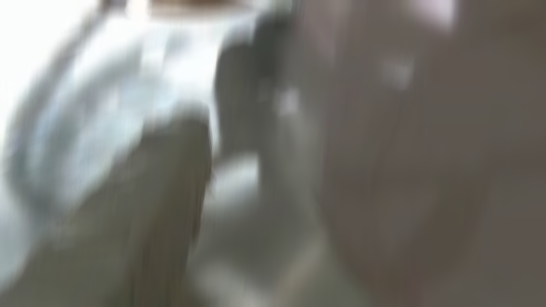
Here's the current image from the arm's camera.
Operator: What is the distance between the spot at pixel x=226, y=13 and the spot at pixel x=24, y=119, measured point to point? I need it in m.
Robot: 0.066 m
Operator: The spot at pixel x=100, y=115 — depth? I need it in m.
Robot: 0.181 m
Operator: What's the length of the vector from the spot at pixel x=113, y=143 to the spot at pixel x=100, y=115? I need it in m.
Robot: 0.010 m
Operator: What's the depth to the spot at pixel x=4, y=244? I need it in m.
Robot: 0.205 m
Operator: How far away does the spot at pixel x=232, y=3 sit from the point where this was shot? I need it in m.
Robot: 0.172 m
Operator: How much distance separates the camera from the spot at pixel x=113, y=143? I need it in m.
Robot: 0.187 m
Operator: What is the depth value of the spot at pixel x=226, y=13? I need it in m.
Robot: 0.171 m
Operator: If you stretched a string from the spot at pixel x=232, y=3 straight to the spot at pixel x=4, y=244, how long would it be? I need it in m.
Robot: 0.104 m
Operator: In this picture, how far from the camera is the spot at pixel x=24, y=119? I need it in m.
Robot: 0.188 m
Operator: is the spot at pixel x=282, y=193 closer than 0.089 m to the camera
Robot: no
